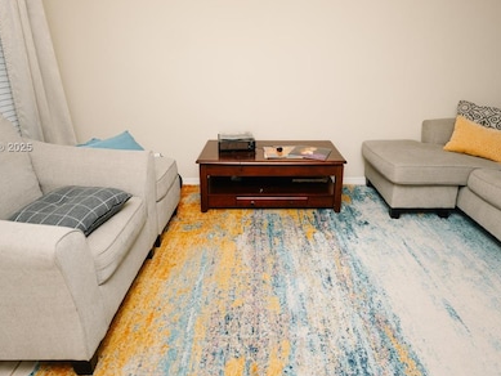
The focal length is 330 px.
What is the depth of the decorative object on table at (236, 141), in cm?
270.9
